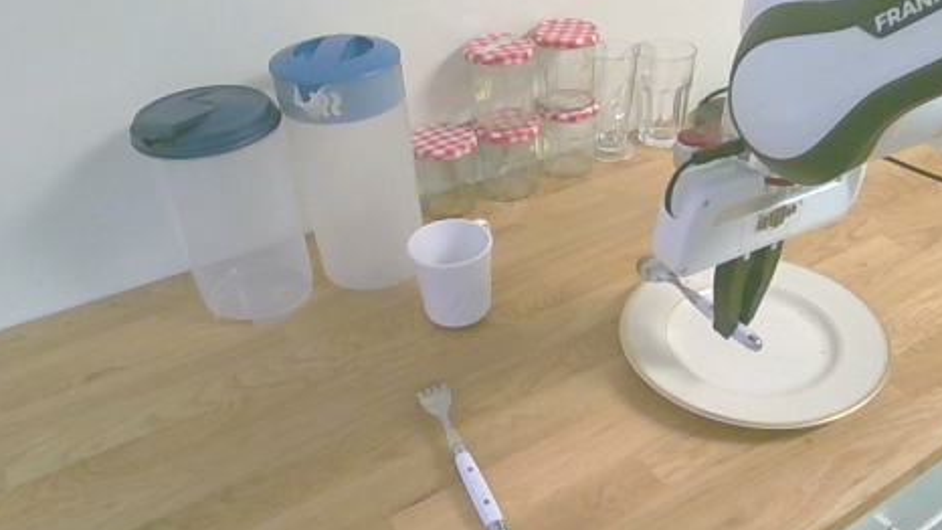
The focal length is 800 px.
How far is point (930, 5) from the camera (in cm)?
35.9
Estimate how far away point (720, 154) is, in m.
0.562
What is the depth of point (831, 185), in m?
0.640
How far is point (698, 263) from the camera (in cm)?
59.5
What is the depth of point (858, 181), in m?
0.654
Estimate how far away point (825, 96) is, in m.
0.404
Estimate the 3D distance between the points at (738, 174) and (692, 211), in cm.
4.5
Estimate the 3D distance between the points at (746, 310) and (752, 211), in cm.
12.0
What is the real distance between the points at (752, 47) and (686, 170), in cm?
13.2
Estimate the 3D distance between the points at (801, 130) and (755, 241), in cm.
20.8
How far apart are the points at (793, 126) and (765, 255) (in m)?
0.243
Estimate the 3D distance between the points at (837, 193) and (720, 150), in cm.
14.5
